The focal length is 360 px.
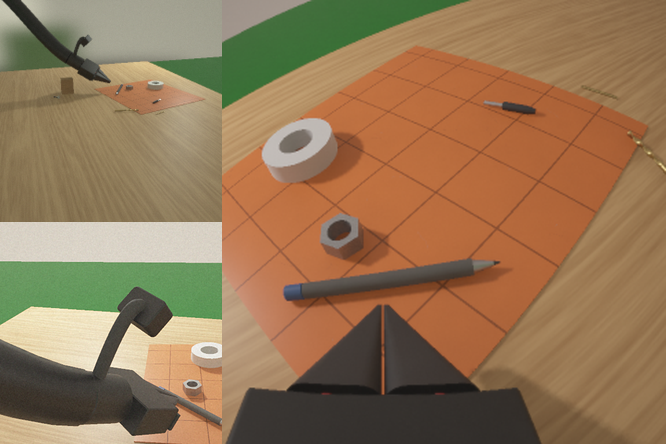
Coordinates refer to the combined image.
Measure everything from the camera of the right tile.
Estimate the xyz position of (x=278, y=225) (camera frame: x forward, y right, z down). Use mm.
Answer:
(253, -123, 3)

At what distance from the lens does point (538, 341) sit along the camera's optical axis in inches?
7.35

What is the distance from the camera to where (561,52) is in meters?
0.383

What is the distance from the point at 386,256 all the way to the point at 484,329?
0.256 ft

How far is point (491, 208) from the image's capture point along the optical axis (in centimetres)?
24.5

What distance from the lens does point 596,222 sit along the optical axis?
0.761 ft

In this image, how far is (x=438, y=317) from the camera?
199 millimetres

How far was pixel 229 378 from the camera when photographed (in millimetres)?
181

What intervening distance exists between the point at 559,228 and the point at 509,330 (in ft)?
0.251

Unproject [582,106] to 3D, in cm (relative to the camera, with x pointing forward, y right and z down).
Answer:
(31.0, 13.0, -10.5)

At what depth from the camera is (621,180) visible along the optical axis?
0.829 ft

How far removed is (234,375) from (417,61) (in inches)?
14.30

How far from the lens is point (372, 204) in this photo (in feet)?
0.845

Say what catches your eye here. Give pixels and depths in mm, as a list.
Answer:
- pen (386, 279): 206 mm
- nut (339, 228): 239 mm
- plug (512, 107): 306 mm
